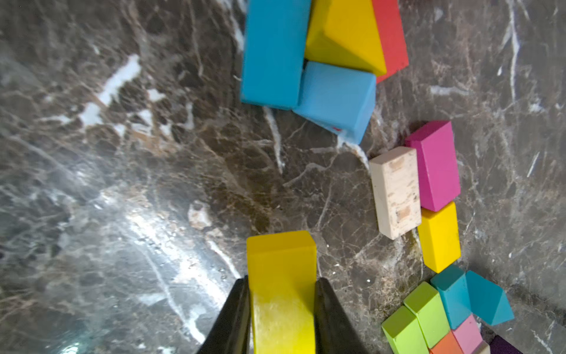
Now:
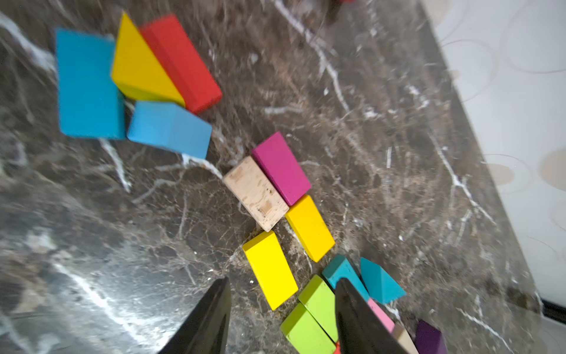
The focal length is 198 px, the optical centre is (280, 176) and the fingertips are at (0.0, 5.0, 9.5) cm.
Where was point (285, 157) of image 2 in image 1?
[446, 154]
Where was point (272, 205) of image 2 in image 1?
[410, 214]
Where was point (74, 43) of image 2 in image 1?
out of view
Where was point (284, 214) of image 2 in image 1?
[416, 225]
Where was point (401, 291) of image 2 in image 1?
[511, 314]
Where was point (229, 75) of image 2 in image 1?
[407, 36]
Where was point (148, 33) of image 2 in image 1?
out of view
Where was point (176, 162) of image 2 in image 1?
[331, 144]
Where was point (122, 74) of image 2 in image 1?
[335, 28]
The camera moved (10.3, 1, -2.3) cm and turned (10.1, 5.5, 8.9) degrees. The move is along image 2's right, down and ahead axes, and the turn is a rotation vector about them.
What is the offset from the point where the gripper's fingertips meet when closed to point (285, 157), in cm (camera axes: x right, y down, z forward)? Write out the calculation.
Match in image 1: (446, 154)
Lens distortion: small
Without the rotation = (446, 154) rotated by (-10.1, -5.5, -8.9) degrees = (412, 167)
Disparity in x = 412 − 285 = 127 px
Pixels from centre = 412 − 280 = 132 px
Depth = (focal length × move right − pixels from centre × move ahead) / disparity = (198 × 10.3 − 132 × (-2.3)) / 127 = (2039.4 − (-303.6)) / 127 = 2343 / 127 = 18.4 cm
Right of the camera = (x − centre x) × depth / focal length = (285 − 280) × 18.4 / 198 = 0.5 cm
Down from the camera = (y − centre y) × depth / focal length = (157 − 176) × 18.4 / 198 = -1.8 cm
Offset = (right, down, depth) − fingertips = (0.5, -1.8, 18.4) − (0.0, 5.0, 9.5) = (0.5, -6.8, 8.9) cm
Is that point where the fingertips would close? no
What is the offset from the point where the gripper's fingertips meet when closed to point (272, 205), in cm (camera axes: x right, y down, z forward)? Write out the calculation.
Match in image 1: (410, 214)
Lens distortion: small
Without the rotation = (410, 214) rotated by (-10.1, -5.5, -8.9) degrees = (396, 229)
Disparity in x = 396 − 272 = 124 px
Pixels from centre = 396 − 280 = 116 px
Depth = (focal length × move right − pixels from centre × move ahead) / disparity = (198 × 10.3 − 116 × (-2.3)) / 124 = (2039.4 − (-266.8)) / 124 = 2306.2 / 124 = 18.6 cm
Right of the camera ≈ -0.7 cm
Down from the camera ≈ 2.5 cm
Offset = (right, down, depth) − fingertips = (-0.7, 2.5, 18.6) − (0.0, 5.0, 9.5) = (-0.7, -2.5, 9.1) cm
Is that point where the fingertips would close? no
